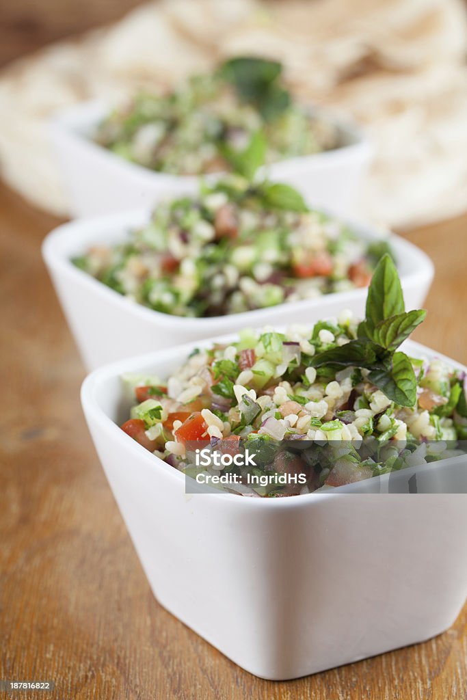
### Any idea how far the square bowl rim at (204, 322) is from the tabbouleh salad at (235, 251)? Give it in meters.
about 0.040m

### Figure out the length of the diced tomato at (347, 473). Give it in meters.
about 0.011m

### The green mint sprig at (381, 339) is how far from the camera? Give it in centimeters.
about 38.3cm

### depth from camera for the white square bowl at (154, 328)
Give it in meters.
about 0.453m

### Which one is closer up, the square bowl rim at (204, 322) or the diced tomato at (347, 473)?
the diced tomato

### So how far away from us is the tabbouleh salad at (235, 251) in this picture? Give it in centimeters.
about 48.0cm

